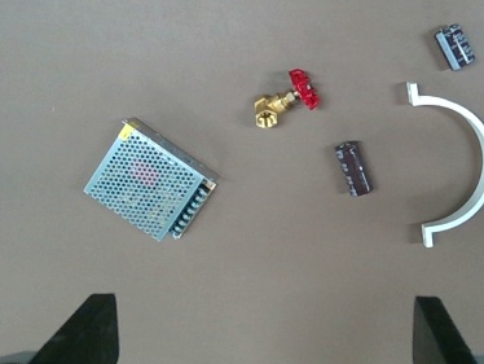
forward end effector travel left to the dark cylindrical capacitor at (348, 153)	42.9 centimeters
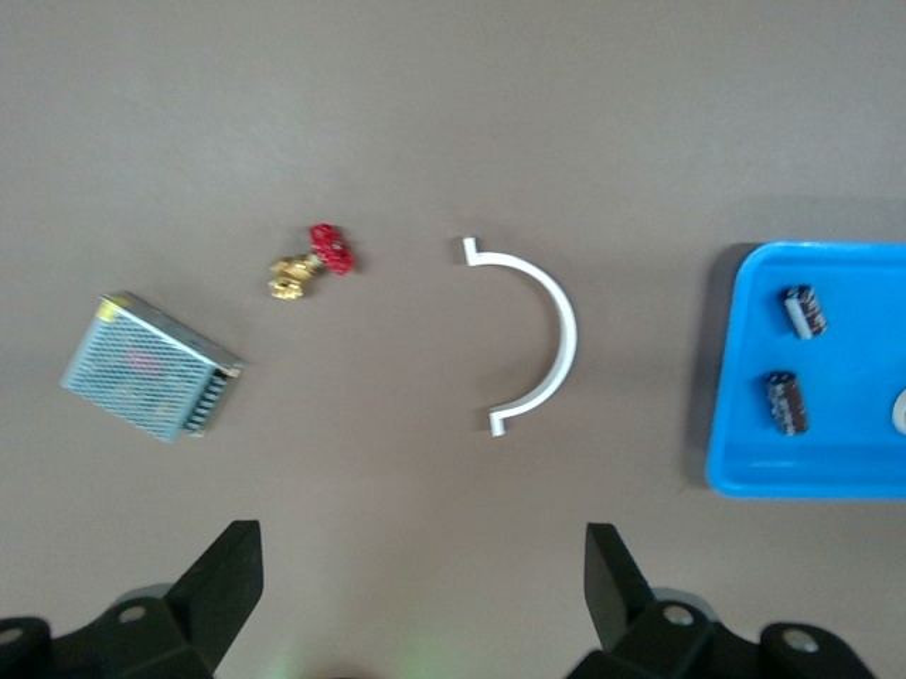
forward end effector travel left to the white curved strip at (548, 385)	37.5 centimeters
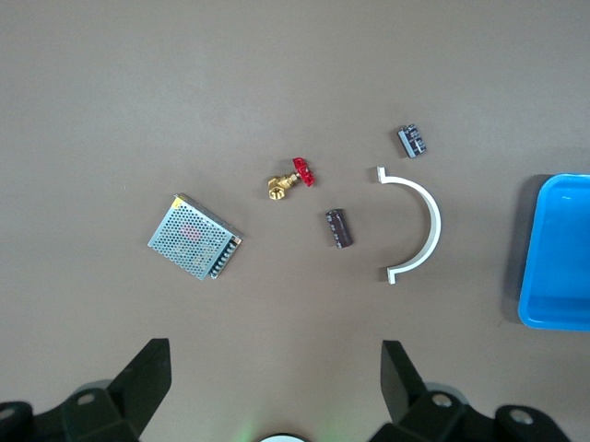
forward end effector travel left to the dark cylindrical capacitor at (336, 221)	43.3 centimeters
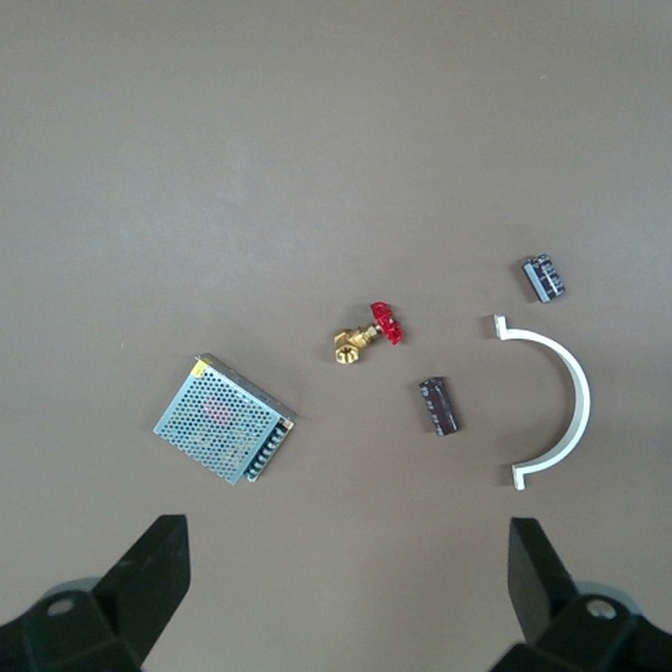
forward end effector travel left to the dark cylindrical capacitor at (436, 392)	44.0 centimeters
